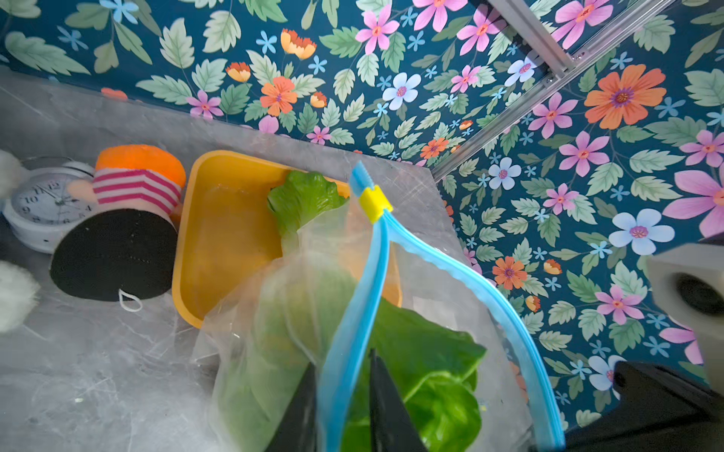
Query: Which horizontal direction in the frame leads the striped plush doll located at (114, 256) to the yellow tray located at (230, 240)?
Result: right
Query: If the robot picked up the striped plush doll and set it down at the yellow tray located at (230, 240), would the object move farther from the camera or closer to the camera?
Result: farther
